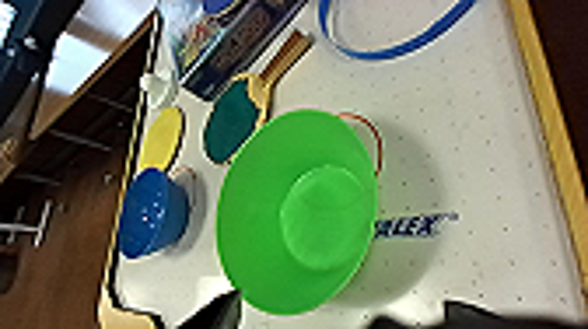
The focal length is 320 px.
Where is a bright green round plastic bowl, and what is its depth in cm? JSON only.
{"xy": [299, 197], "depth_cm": 40.0}
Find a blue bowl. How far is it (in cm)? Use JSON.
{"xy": [155, 236], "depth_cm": 48.1}
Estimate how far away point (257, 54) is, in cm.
54.0
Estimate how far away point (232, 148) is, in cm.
50.8
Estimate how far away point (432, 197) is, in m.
0.298
